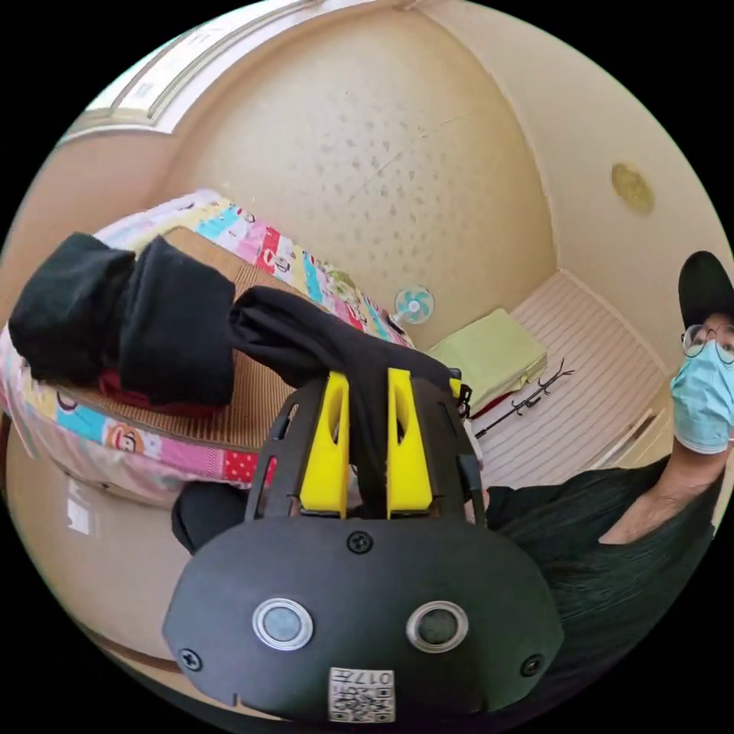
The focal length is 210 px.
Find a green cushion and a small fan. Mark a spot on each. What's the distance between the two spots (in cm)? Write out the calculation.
Green cushion: pixel (489, 355), depth ~ 244.2 cm
Small fan: pixel (414, 304), depth ~ 200.9 cm
Gap in the image plane ~ 115.4 cm
Depth gap = 244.2 - 200.9 = 43.3 cm
Distance = sqrt(gap in the image plane**2 + depth gap**2) = sqrt(115.4**2 + 43.3**2) = 123.3 cm
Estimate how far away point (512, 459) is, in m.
2.195
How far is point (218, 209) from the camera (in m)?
0.902
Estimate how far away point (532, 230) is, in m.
1.862
